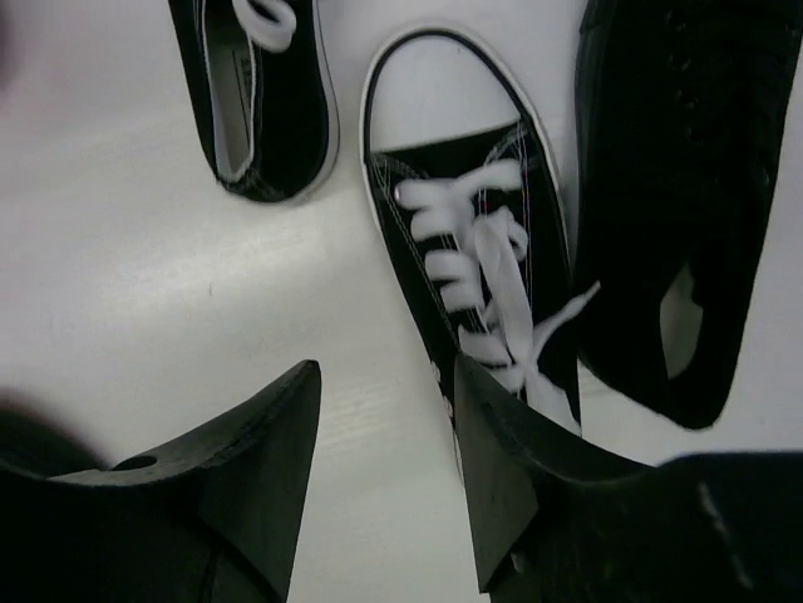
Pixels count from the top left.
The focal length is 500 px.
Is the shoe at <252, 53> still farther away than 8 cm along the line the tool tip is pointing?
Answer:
Yes
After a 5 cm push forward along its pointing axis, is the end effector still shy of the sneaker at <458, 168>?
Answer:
Yes
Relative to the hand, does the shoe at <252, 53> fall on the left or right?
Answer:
left
